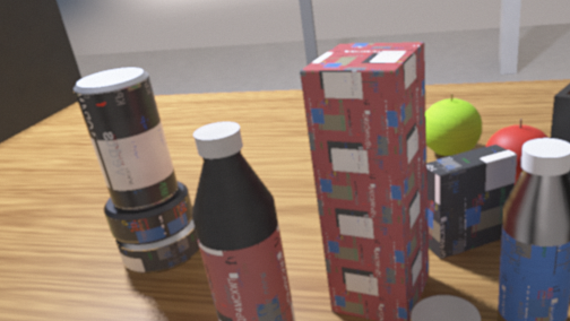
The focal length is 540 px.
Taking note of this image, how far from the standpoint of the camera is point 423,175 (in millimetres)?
424

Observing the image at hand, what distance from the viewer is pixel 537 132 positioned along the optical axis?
0.567m

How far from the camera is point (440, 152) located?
67.8 cm

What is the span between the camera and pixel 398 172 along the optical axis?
36.5 cm

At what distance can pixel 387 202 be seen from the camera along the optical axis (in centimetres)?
37.9

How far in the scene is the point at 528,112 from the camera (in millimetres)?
793

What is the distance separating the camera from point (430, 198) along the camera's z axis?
0.486 m

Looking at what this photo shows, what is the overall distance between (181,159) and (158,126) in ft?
0.997

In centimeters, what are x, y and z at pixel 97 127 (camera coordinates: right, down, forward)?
(-16.4, -2.8, 49.0)

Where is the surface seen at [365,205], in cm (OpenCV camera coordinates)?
(5.9, 3.3, 38.9)

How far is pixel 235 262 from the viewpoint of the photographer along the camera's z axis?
1.188 feet

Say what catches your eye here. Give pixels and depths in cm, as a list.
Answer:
- can (150, 219): 51.9 cm
- bottle (242, 252): 35.9 cm
